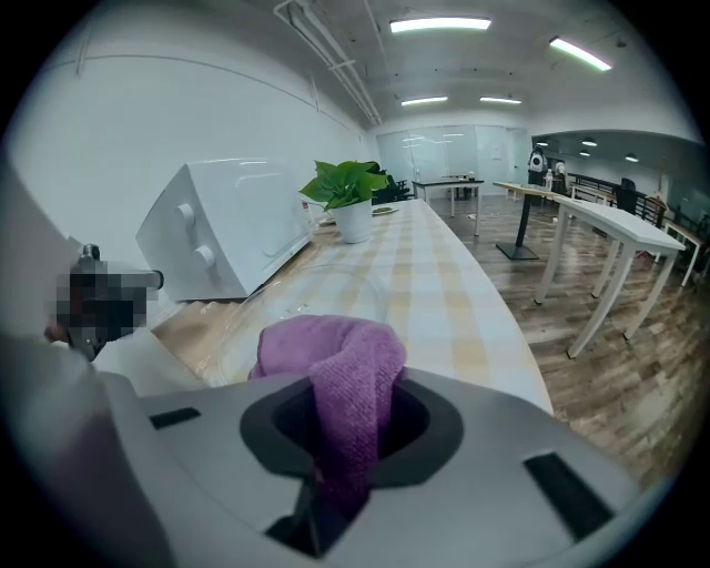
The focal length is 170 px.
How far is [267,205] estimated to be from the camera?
31.7 cm

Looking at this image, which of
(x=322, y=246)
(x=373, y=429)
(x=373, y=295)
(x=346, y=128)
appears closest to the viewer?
(x=373, y=429)

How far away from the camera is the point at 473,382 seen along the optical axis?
10.2 cm

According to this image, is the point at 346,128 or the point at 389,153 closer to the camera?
the point at 346,128

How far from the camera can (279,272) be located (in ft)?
1.225

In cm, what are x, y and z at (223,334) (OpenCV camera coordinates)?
(-20.5, 8.4, 21.9)

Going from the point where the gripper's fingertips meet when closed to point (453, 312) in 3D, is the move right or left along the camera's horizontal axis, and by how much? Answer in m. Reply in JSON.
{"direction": "right", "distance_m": 0.116}

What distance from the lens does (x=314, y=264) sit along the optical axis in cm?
36.6

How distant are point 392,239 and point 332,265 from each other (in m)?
0.163

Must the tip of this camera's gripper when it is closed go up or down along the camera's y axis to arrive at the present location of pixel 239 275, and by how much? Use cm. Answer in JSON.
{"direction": "up", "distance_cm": 6.3}

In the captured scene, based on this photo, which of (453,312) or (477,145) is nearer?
(453,312)

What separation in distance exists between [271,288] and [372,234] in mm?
297

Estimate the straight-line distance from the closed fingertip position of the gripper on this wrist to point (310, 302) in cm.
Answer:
15.0

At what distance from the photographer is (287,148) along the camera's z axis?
1304 millimetres

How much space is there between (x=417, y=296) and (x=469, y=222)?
10.034 feet

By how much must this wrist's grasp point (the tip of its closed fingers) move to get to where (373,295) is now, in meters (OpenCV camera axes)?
(0.034, -0.034, 0.115)

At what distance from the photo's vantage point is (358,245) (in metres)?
0.405

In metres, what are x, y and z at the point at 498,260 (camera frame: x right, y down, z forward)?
(1.489, -0.219, 1.393)

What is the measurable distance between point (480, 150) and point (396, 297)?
19.413ft

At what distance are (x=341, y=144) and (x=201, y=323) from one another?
334.9 cm

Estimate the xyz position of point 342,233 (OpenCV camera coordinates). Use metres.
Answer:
(-0.029, -0.125, 0.425)

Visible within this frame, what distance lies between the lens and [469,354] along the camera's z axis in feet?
0.399

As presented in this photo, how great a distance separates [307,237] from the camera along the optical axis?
47.9cm

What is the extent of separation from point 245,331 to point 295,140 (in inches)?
79.14

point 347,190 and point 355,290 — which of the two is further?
point 347,190

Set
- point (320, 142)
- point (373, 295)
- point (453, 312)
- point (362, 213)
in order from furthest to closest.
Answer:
1. point (320, 142)
2. point (362, 213)
3. point (373, 295)
4. point (453, 312)

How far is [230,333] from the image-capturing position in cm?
21.8
